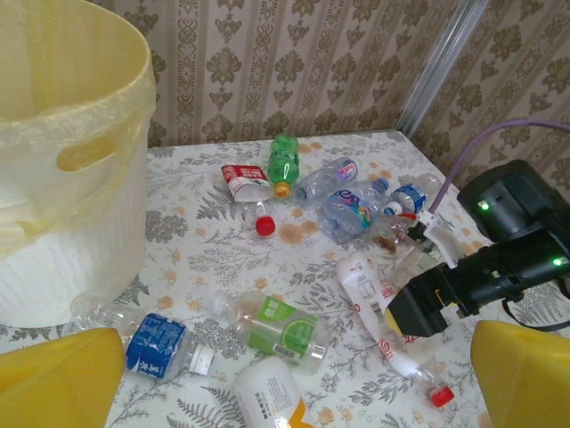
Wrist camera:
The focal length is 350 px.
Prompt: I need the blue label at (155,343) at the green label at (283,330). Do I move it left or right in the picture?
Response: Right

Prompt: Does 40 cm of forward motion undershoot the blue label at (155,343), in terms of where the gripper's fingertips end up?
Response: No

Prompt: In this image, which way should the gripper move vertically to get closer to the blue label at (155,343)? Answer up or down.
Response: Down

